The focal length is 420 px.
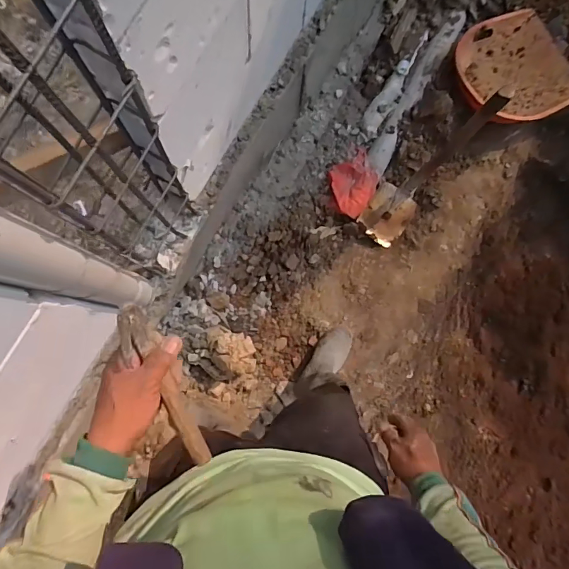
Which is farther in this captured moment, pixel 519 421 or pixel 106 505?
pixel 519 421

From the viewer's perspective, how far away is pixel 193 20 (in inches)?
23.94

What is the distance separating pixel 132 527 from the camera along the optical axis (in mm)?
486

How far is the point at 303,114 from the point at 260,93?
331mm

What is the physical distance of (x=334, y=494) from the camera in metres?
0.39

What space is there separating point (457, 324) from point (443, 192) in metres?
0.57

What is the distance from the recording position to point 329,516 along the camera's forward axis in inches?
12.80

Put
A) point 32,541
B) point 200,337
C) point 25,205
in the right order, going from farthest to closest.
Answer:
point 200,337, point 25,205, point 32,541

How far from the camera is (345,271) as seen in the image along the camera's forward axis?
53.80 inches

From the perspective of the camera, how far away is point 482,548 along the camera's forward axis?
1.495 ft

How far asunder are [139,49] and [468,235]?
1210mm

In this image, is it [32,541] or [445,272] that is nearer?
[32,541]

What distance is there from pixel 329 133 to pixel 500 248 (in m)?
0.86

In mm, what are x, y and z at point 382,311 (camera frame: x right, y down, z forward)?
(312, 86, 1327)

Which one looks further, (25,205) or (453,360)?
(453,360)

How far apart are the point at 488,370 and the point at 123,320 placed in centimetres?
168.5

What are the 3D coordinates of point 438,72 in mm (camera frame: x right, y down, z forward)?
(543, -747, 1477)

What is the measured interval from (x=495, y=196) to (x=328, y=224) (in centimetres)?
56.5

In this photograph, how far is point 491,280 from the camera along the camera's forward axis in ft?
5.78

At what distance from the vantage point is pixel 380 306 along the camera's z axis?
1327 mm

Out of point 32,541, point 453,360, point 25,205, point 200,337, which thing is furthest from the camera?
point 453,360

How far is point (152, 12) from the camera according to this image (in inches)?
20.05

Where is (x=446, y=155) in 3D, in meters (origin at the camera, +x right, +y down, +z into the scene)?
(0.426, -0.339, 1.103)
